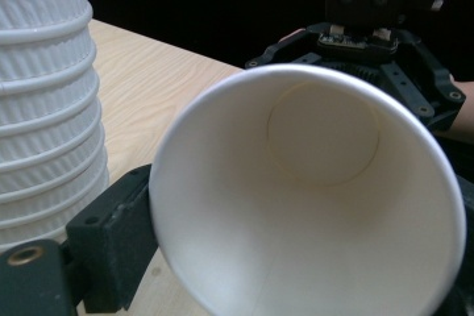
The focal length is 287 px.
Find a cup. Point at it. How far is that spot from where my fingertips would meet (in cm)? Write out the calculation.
Where the fingertips would meet: at (280, 177), depth ≈ 11.4 cm
Cup: at (307, 196), depth ≈ 11.7 cm
Forward = object depth - fingertip depth = 11.7 - 11.4 = 0.3 cm
Right of the fingertips ≈ 1.1 cm
Down from the fingertips ≈ 0.8 cm
Total distance = sqrt(forward^2 + right^2 + down^2) = sqrt(0.3^2 + 1.1^2 + 0.8^2) = 1.4 cm
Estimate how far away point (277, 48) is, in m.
0.182
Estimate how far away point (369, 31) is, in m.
0.175
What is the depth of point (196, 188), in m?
0.085
